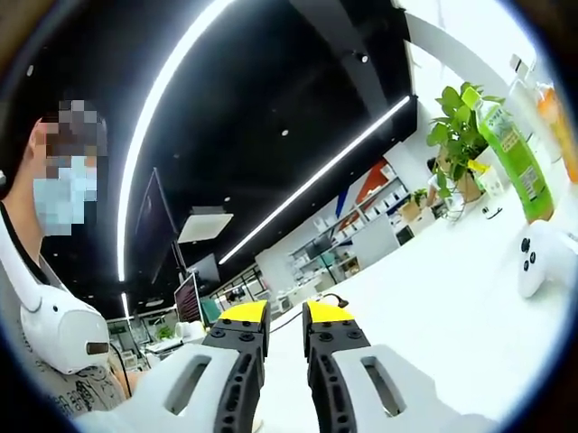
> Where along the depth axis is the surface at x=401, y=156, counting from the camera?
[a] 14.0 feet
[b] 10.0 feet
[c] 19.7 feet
a
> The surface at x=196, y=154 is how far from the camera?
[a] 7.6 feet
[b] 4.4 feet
a
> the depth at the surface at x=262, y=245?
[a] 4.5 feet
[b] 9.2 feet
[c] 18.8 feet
c
